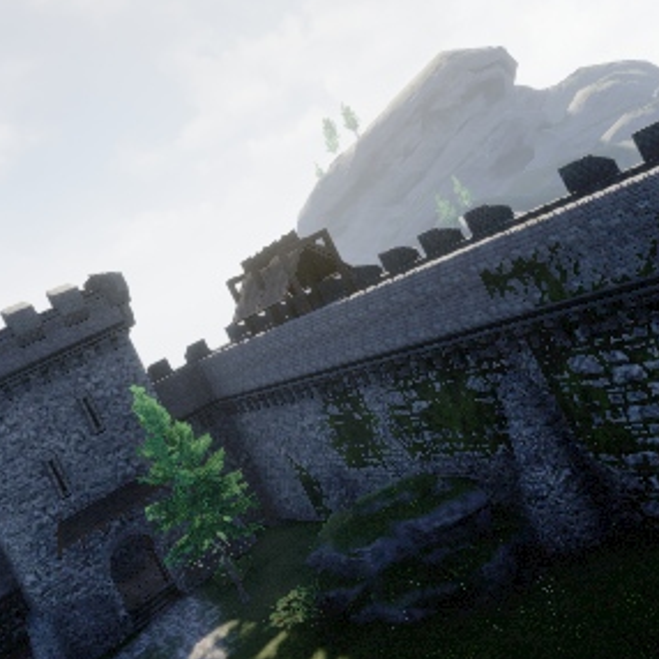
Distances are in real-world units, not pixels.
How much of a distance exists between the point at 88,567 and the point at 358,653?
59.2ft

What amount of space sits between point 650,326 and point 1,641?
114 ft

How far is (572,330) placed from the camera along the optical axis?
23316mm

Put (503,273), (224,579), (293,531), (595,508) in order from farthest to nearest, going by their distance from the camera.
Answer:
(293,531), (224,579), (595,508), (503,273)

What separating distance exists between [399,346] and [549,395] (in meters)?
6.26

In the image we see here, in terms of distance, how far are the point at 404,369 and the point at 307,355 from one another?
6.07 m

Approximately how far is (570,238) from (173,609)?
28.0m

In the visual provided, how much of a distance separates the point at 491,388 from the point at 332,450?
1270cm

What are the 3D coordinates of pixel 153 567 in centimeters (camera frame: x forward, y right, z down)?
(4517, -1059, 1393)

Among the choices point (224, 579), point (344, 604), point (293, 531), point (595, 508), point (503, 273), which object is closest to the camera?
point (503, 273)

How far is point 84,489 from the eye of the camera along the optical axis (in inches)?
1512

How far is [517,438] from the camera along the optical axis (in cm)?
2587

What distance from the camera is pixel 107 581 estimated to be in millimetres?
38185

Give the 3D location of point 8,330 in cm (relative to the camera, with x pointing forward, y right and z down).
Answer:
(3732, -1653, -3)

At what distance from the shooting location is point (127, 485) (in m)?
39.5

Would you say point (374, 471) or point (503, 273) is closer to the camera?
point (503, 273)

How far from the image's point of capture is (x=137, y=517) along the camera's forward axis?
39580 millimetres

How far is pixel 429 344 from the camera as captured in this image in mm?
28085

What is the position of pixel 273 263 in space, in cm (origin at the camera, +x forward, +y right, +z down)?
(3732, -297, -344)

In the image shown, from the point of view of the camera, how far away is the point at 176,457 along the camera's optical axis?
32.0 metres

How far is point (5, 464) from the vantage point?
36660 mm

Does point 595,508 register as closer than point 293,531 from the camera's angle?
Yes

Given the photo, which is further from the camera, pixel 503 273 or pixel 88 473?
pixel 88 473
